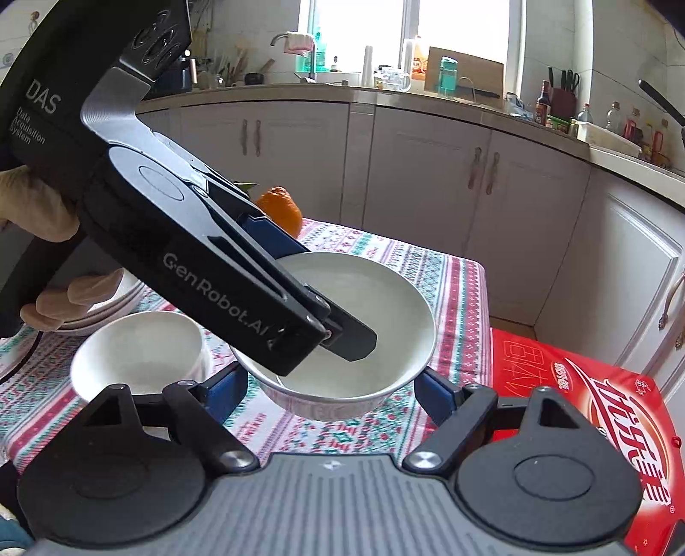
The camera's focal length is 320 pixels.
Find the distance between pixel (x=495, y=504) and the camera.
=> Its depth is about 4 centimetres.
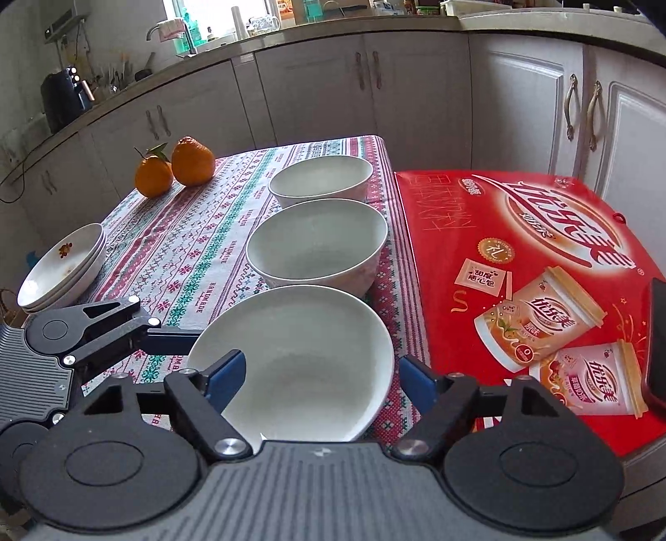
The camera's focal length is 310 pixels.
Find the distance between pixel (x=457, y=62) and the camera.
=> Its depth is about 80 centimetres.
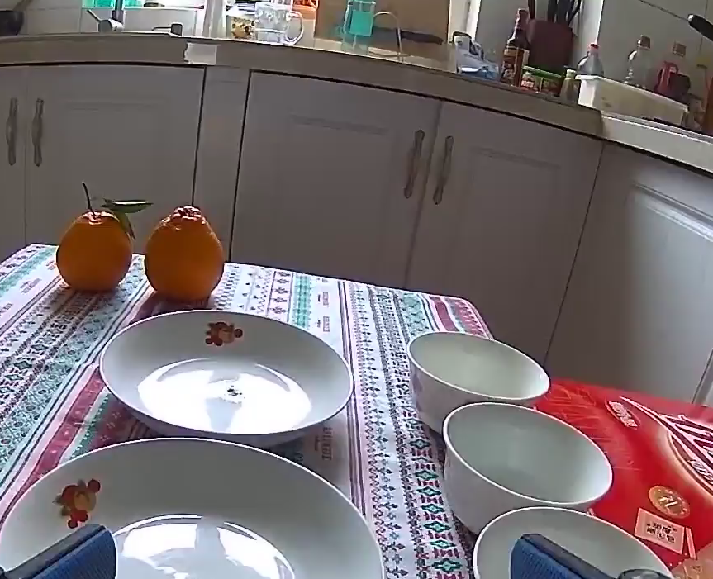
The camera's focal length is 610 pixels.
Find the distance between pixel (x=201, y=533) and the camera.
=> Its depth is about 30 centimetres.
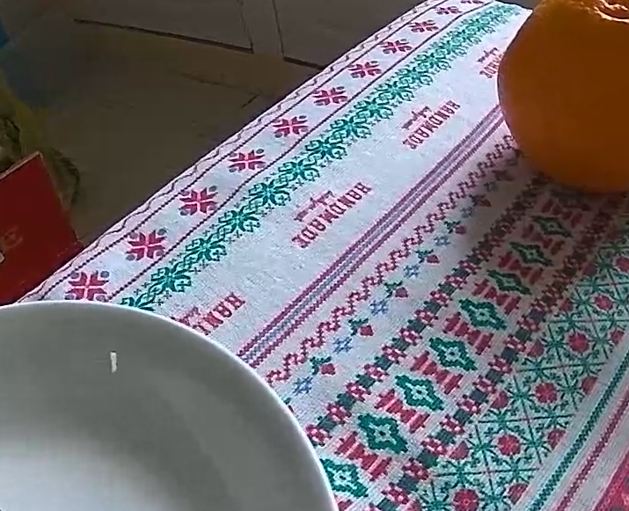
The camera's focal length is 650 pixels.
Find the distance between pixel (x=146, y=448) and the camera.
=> Its depth is about 15 centimetres.
